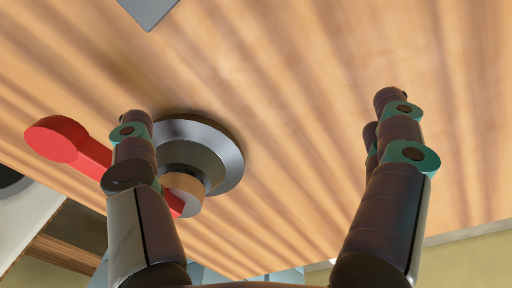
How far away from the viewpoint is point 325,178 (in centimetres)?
34.2

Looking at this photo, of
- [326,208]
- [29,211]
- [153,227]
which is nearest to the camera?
[153,227]

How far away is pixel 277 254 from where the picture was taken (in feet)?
1.70

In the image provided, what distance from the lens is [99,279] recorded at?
1161 mm

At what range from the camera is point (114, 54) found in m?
0.23

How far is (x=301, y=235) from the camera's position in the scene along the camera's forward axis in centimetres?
45.6

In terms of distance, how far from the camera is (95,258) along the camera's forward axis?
5.396 feet

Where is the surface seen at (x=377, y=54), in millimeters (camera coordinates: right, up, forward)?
(121, 89, 221)

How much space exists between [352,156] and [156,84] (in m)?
0.27

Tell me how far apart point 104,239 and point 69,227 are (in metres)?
0.32

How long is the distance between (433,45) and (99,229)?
264.6 cm

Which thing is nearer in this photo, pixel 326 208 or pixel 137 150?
pixel 137 150

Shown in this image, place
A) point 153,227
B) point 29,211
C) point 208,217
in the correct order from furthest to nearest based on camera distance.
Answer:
point 29,211 > point 208,217 > point 153,227

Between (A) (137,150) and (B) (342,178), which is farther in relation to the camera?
(B) (342,178)

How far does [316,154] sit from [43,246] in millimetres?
2112

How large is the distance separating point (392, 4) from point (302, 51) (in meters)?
0.08

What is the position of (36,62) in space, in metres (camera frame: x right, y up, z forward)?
(-0.239, 0.089, 0.242)

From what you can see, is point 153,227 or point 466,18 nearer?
point 153,227

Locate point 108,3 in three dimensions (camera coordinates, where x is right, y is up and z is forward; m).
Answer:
(-0.134, 0.128, 0.203)

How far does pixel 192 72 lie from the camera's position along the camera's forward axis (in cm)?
24.2

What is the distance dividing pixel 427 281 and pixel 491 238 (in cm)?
61.3

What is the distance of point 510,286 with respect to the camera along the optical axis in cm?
159.2

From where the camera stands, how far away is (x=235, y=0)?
19.7 cm
